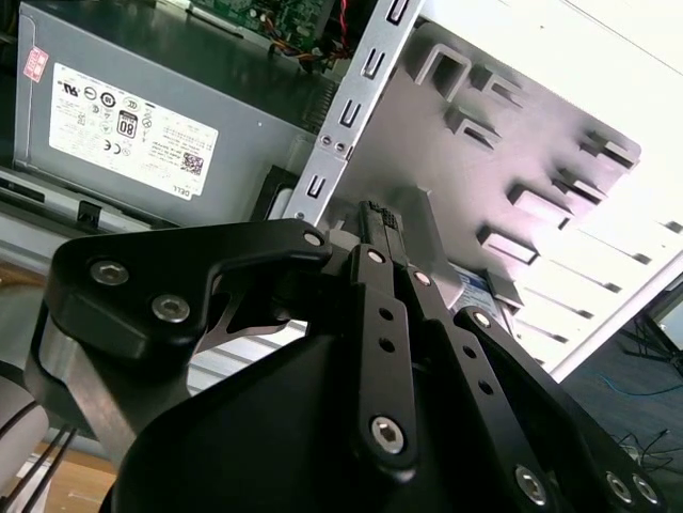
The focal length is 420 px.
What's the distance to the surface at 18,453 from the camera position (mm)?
392 millimeters
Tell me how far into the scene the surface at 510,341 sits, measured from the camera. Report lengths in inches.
4.5 inches
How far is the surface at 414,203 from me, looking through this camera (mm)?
364 millimeters
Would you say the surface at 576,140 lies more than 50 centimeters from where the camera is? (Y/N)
N
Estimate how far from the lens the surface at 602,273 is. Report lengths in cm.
42.5 centimeters
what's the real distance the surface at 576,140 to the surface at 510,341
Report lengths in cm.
30.3 centimeters
